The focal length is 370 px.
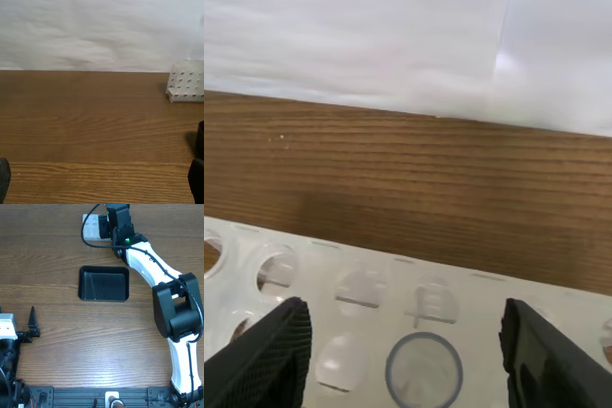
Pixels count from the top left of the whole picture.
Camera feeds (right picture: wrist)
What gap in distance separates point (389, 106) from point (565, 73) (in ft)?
0.407

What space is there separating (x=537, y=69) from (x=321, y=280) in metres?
0.185

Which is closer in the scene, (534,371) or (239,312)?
(534,371)

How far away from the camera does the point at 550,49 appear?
0.713ft

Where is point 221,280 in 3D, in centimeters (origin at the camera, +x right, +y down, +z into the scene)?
(-6.9, 2.8, 13.5)

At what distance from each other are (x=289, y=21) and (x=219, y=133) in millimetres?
107

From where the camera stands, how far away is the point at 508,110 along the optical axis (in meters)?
0.263

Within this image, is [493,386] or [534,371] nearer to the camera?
[534,371]

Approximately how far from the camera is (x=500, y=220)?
238mm

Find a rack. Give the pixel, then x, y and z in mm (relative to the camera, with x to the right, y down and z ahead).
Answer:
[382, 306], at (-9, 35, 127)

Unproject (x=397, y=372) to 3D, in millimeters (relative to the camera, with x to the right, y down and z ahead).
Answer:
(-3, 55, 120)

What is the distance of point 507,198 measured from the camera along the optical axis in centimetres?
24.5

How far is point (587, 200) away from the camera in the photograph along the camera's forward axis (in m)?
0.242

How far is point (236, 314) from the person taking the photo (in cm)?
13.0

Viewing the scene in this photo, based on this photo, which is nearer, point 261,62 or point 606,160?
point 606,160

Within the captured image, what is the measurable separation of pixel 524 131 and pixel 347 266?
0.190 m

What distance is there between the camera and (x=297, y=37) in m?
0.249

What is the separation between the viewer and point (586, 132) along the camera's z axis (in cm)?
26.5
